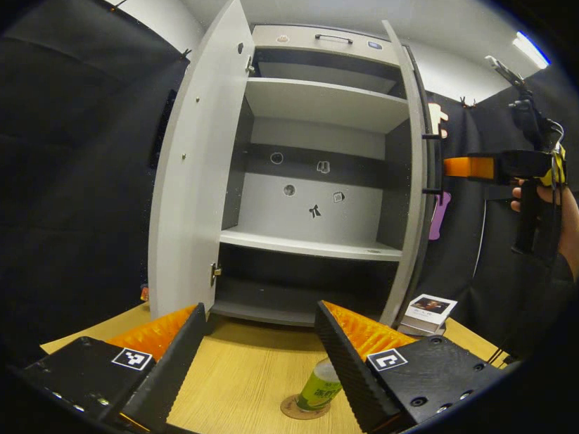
The cabinet located at [320, 162] is at a depth of 73.7 cm.
Given the surface at [110, 214] and the surface at [227, 285], the farther one from the lens is the surface at [110, 214].
Between the surface at [194, 285] and the surface at [373, 148], the greater distance from the camera belongs to the surface at [373, 148].
From the look of it, the surface at [276, 309] is 53.4 cm from the camera.
The depth of the surface at [326, 129] is 72.2 cm.
The surface at [276, 309] and the cabinet located at [320, 162] are 53.1 cm apart.
